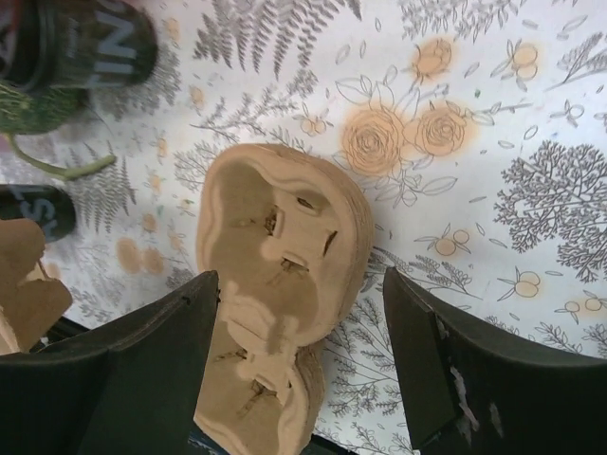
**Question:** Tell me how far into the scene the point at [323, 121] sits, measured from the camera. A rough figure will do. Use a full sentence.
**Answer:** Along the camera's viewing axis, the point at [323, 121] is 10in out.

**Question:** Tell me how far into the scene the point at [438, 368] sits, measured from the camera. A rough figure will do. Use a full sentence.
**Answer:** Along the camera's viewing axis, the point at [438, 368] is 3in out.

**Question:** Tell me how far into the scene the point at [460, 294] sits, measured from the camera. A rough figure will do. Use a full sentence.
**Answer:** Along the camera's viewing axis, the point at [460, 294] is 9in out.

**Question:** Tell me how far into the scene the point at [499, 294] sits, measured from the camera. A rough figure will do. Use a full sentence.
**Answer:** Along the camera's viewing axis, the point at [499, 294] is 8in out.

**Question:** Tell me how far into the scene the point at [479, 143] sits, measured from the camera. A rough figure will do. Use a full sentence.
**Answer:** Along the camera's viewing axis, the point at [479, 143] is 8in out.

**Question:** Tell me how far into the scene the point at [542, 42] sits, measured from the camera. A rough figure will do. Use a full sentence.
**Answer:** Along the camera's viewing axis, the point at [542, 42] is 7in out.

